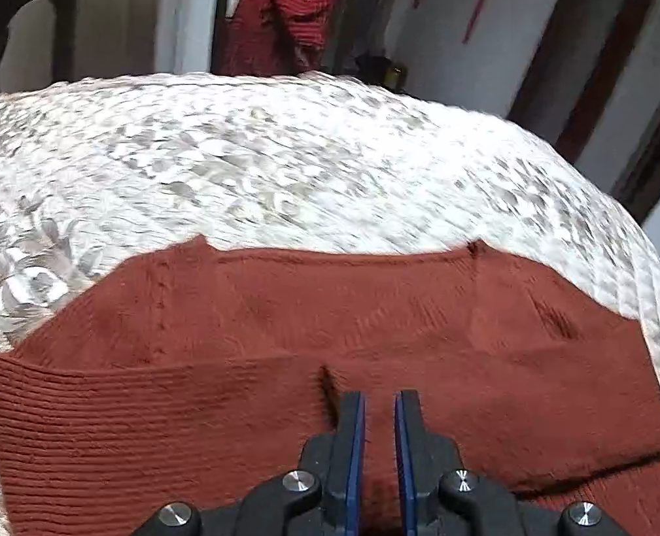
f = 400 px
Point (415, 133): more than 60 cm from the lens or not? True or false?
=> false
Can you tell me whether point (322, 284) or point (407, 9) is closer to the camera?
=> point (322, 284)
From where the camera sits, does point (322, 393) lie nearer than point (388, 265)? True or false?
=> true
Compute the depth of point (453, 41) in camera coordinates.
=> around 243.7 cm
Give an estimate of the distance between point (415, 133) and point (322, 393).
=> around 36.4 cm
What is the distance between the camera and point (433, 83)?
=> around 271.7 cm
